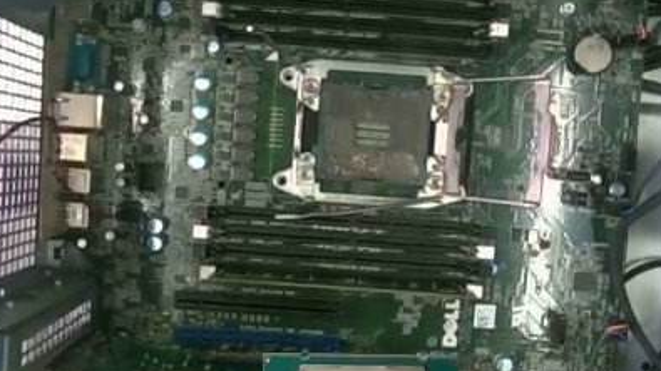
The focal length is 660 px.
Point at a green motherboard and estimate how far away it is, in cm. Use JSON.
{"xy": [347, 157], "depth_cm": 35.6}
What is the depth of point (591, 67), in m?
0.352
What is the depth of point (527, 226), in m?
0.362
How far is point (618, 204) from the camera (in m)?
0.361
